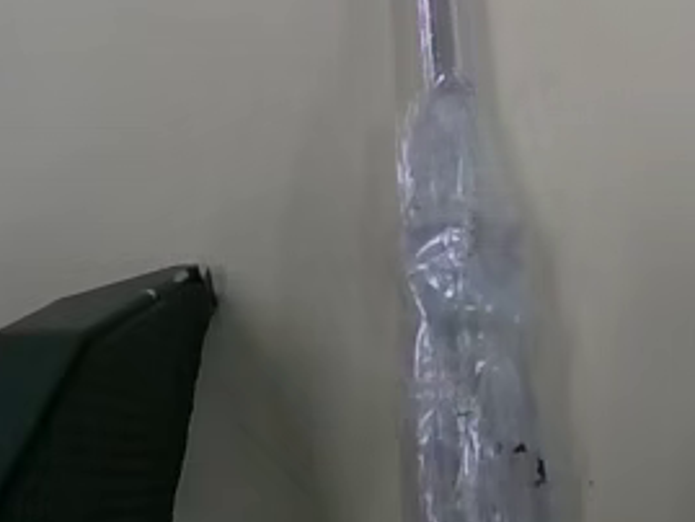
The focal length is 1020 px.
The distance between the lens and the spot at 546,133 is 10.7 centimeters.
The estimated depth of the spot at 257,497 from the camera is 10.6 centimeters.
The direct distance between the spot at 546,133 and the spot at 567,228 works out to 1.1 centimeters.
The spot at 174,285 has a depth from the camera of 9.6 centimeters.
